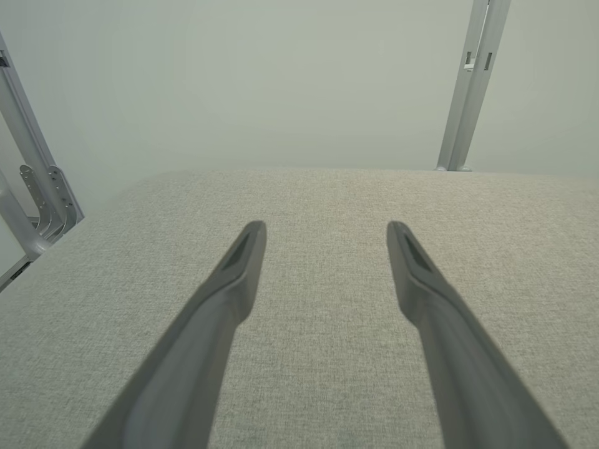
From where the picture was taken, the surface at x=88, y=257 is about 30.7 centimeters away.
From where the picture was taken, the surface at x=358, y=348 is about 20.5 centimeters away.
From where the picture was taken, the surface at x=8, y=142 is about 73.7 centimeters away.
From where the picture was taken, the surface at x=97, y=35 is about 62.1 centimeters away.
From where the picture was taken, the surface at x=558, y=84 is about 61.0 centimeters away.
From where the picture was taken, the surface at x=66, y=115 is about 72.6 centimeters away.
